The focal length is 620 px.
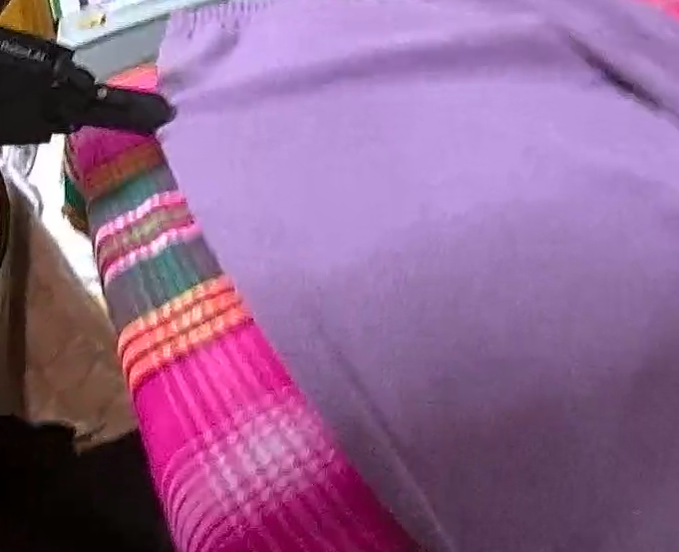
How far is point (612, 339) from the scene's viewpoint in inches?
6.21

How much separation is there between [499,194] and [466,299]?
61 mm

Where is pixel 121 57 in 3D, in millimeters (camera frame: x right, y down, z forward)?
(-437, -440, 1107)

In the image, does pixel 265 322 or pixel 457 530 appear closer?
pixel 457 530

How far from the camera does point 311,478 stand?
5.86 inches

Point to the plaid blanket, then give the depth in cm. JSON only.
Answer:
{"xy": [235, 453], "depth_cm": 15.9}

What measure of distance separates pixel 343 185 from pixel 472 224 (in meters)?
0.058

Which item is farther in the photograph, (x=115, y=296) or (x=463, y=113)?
(x=463, y=113)

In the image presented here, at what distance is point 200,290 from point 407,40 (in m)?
0.200

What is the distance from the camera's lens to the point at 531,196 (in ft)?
0.724

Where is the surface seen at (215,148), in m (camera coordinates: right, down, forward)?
(-0.060, -0.062, 0.286)

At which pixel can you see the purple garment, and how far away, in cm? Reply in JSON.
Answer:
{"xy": [574, 283], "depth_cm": 17.9}

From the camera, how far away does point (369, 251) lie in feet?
0.673

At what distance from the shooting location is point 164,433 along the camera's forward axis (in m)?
0.170

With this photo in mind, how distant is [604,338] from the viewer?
15.9cm

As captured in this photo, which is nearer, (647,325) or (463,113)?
(647,325)

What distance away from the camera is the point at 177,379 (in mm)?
184

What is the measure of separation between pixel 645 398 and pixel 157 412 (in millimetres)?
138

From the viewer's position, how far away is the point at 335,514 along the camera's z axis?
5.51 inches
